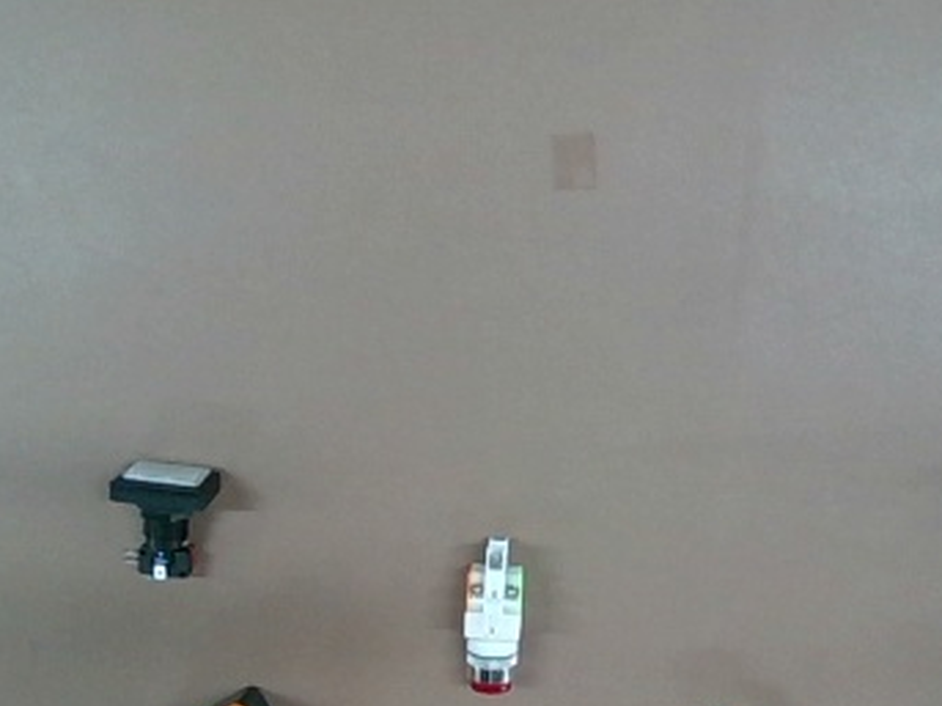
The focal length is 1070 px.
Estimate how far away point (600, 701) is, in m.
0.612
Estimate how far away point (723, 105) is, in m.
0.569
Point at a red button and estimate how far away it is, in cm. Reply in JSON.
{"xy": [492, 622], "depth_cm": 56.5}
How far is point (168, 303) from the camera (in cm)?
57.8
